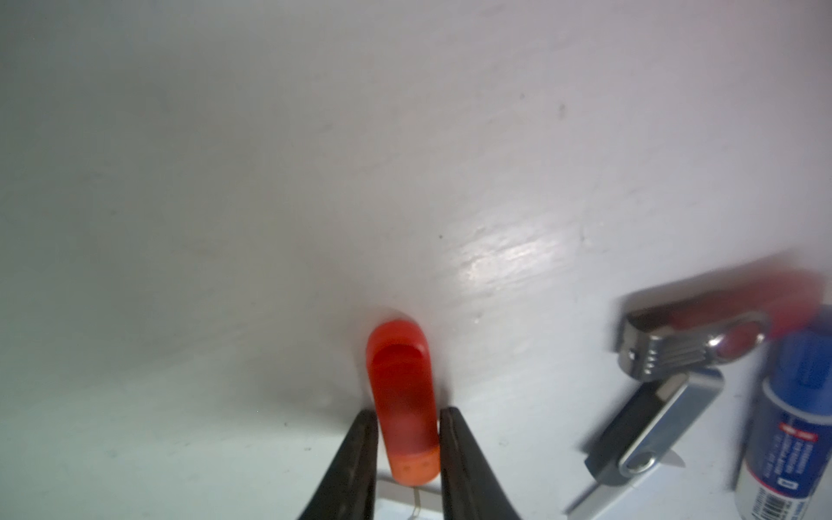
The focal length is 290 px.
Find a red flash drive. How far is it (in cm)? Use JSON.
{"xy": [401, 382], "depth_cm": 7.5}
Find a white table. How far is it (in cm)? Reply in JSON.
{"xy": [270, 180], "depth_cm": 5.7}
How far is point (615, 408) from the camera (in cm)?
10.4
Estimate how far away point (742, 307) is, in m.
0.08
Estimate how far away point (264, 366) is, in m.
0.08
